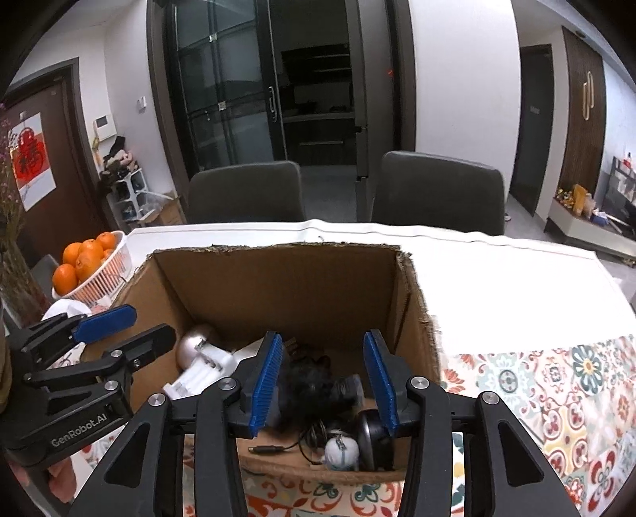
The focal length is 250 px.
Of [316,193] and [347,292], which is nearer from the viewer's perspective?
[347,292]

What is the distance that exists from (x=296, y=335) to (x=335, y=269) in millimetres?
100

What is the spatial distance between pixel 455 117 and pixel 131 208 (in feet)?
7.025

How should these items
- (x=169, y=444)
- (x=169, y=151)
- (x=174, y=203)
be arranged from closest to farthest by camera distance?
(x=169, y=444), (x=169, y=151), (x=174, y=203)

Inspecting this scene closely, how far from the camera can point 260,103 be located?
1116mm

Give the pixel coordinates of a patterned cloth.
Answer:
[536,397]

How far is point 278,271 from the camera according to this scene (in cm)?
19.4

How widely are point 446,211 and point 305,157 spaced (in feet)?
9.320

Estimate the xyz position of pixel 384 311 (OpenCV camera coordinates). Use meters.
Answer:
(0.056, 0.033, 0.211)

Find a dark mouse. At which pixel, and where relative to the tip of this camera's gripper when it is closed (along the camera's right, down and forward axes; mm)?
[371, 431], offset (35, 78, 20)

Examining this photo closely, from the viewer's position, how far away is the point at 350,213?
2022 mm

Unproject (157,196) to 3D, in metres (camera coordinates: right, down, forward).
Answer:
(-1.143, -0.540, 1.364)

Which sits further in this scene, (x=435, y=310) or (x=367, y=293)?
(x=435, y=310)

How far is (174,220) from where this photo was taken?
1.519 metres

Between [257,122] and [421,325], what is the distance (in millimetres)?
1471

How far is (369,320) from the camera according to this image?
0.221 meters

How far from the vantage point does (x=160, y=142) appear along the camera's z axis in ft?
3.991

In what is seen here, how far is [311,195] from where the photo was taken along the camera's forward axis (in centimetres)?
236.7

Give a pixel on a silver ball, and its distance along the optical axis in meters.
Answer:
(190, 348), 0.227 meters

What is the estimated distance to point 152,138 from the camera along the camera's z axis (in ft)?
3.933
